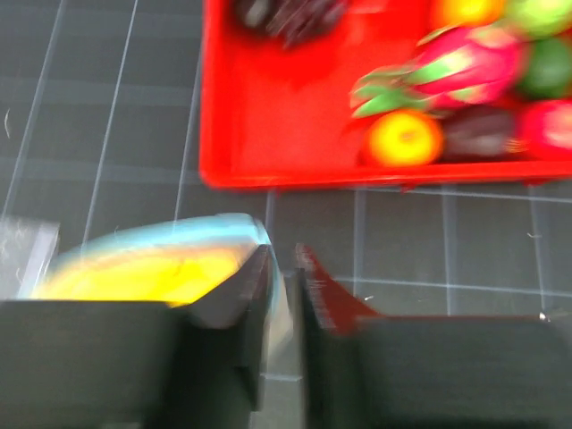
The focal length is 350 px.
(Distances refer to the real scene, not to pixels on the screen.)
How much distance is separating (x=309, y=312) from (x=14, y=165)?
500mm

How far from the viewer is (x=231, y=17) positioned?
42.8 centimetres

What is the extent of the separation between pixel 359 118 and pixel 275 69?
127mm

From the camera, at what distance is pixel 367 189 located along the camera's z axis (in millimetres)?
417

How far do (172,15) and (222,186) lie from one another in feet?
0.988

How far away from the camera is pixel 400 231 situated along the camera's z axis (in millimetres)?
405

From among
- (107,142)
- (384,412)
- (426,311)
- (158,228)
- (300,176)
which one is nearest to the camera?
(384,412)

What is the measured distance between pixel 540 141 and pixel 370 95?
18.5 centimetres

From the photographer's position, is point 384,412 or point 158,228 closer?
point 384,412

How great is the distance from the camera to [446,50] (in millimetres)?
354

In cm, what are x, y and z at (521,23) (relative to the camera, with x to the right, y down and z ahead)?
(24.2, -19.7, 35.9)

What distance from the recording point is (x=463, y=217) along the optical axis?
0.407 m

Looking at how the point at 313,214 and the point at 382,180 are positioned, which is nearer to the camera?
the point at 382,180

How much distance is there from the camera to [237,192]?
419 mm

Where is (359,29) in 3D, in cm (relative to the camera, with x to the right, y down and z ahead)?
(9.7, -24.7, 46.4)

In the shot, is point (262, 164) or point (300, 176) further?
point (262, 164)

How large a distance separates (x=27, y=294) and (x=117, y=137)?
21.1 cm

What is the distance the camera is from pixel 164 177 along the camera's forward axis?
42.6 centimetres

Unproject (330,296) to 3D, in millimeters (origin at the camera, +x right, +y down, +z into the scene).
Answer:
(11, 21, 90)

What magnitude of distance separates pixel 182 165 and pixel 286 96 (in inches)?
6.18

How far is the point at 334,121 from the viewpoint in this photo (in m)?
0.434

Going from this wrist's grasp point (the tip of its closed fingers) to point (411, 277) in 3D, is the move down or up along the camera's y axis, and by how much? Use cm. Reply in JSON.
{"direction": "down", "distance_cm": 5.3}

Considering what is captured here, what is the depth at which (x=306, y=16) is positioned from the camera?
0.400 meters

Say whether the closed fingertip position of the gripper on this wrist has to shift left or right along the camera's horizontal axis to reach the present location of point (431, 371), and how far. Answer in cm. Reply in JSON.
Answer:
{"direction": "right", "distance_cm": 1.6}

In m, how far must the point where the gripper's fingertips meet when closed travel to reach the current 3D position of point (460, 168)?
0.263

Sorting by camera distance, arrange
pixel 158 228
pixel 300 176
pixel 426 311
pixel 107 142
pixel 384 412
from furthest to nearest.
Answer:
1. pixel 107 142
2. pixel 158 228
3. pixel 426 311
4. pixel 300 176
5. pixel 384 412

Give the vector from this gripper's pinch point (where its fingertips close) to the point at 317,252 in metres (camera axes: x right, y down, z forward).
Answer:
(0.037, 0.026, 0.251)
